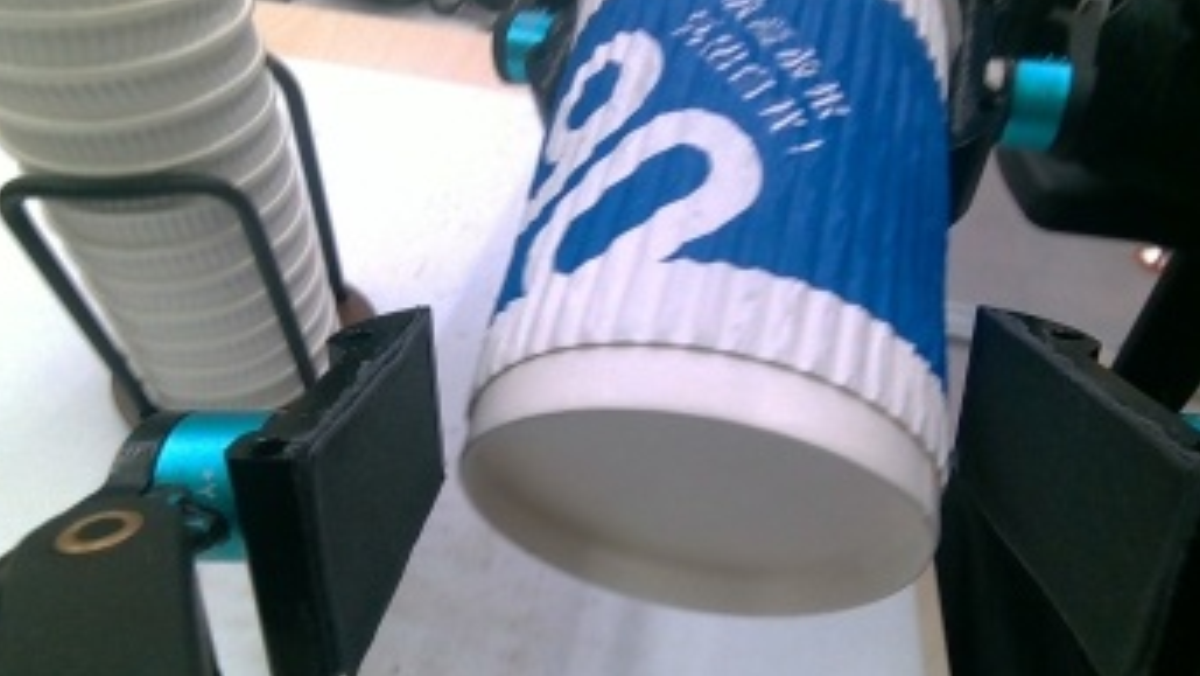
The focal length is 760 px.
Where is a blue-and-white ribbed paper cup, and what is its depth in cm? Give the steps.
Pixel: (750, 492)
Edges: (514, 267), (944, 270)
Span in the image = sqrt((944 - 514)**2 + (270 - 267)**2) = 430 px
Actual span ~ 5.7 cm
Depth = focal length * actual span / span in the image = 760 * 5.7 / 430 = 10.1 cm
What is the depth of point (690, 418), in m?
0.09
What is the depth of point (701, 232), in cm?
9.6
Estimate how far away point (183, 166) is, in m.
0.22
